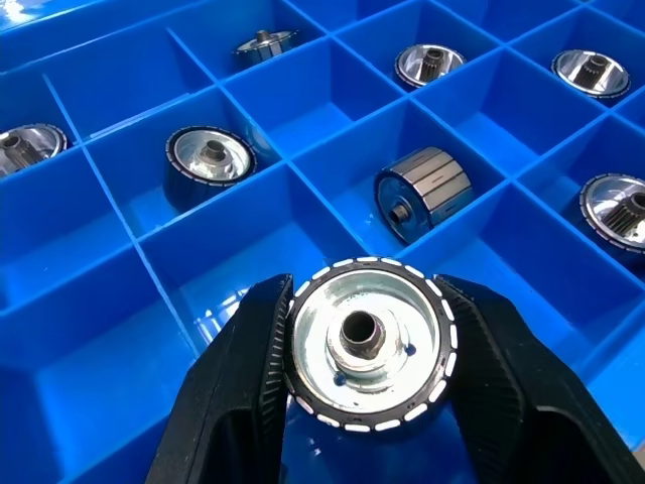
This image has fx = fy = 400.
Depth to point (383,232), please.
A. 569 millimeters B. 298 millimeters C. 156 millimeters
C.
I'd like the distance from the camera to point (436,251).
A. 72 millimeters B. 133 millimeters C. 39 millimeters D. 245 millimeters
B.
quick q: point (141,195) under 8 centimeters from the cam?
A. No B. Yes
A.
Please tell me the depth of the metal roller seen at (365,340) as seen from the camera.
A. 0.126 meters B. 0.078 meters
B.
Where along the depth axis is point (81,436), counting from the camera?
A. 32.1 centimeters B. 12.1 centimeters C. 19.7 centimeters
B.
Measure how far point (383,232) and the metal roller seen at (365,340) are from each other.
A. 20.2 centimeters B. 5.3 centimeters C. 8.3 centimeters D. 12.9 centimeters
C.
